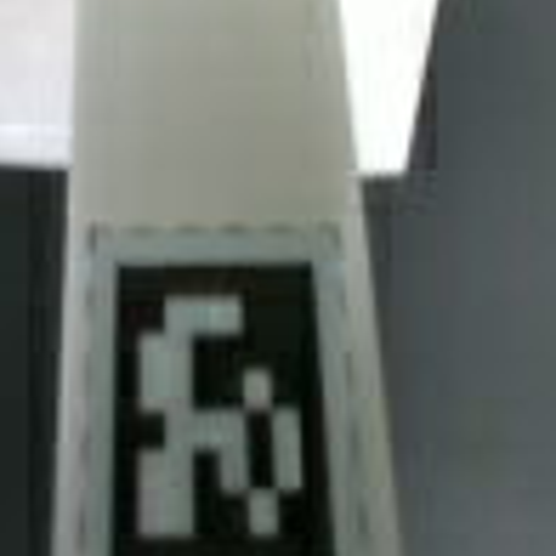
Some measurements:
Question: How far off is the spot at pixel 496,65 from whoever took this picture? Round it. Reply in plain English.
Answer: Seen from the camera, the spot at pixel 496,65 lies at a depth of 22 cm.

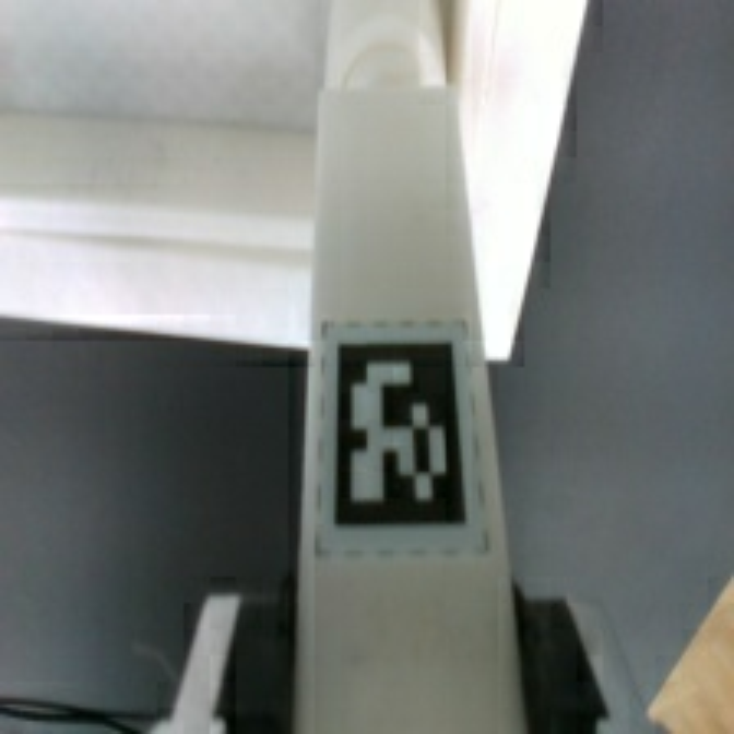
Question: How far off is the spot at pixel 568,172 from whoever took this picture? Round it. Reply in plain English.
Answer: Seen from the camera, the spot at pixel 568,172 lies at a depth of 18 cm.

